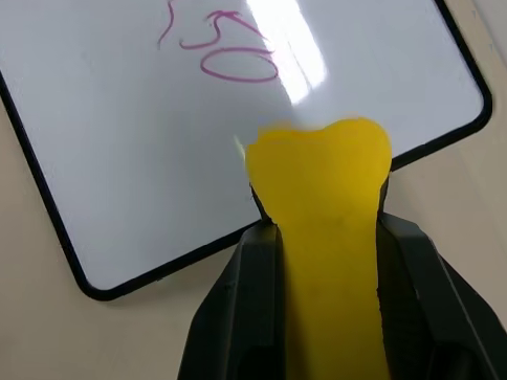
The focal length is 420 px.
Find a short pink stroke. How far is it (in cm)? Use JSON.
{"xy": [260, 52], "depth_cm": 18.8}
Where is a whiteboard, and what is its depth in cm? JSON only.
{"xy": [106, 155], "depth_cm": 18.6}
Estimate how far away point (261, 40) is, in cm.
18.8
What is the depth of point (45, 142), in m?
0.18
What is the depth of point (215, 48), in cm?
18.7
